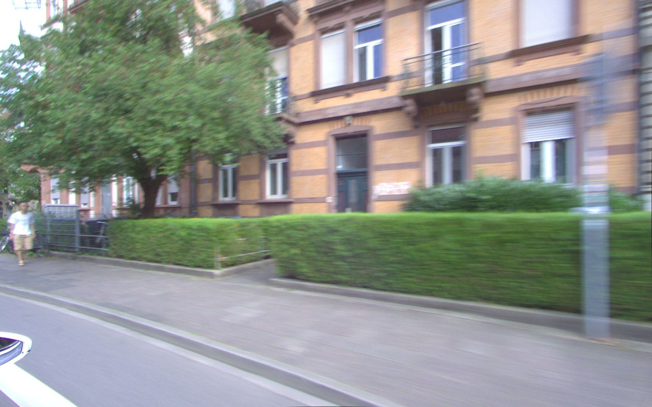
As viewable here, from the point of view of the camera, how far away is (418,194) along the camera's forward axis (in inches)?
369

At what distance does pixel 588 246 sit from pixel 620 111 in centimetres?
153

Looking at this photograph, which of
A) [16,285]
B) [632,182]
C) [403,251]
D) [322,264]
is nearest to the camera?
[403,251]

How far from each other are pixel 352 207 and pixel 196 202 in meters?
6.90

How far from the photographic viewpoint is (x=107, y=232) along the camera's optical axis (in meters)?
9.33

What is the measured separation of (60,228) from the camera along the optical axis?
11.6 m

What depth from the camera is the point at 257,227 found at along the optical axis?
8257 mm

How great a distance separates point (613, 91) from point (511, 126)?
21.4 ft

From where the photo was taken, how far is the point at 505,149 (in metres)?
9.12

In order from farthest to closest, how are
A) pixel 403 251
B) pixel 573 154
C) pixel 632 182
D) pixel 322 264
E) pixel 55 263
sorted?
1. pixel 55 263
2. pixel 573 154
3. pixel 632 182
4. pixel 322 264
5. pixel 403 251

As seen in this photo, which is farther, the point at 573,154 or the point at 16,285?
the point at 573,154

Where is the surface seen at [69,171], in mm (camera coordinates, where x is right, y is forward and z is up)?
(-6034, 7828, 874)

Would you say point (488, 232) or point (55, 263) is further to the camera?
point (55, 263)

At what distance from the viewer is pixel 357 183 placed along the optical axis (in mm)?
11419

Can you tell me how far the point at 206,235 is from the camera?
23.6 ft

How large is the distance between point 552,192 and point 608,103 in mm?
4369

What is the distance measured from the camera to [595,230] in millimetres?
3632

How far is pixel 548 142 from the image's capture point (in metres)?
8.87

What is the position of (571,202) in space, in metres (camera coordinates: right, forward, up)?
(5.36, 7.29, 0.16)

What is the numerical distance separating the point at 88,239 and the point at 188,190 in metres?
4.71

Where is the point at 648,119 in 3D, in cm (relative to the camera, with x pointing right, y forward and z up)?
(746, 773, 201)

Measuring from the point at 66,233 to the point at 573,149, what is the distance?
51.0ft

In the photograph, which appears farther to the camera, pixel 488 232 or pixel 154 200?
pixel 154 200
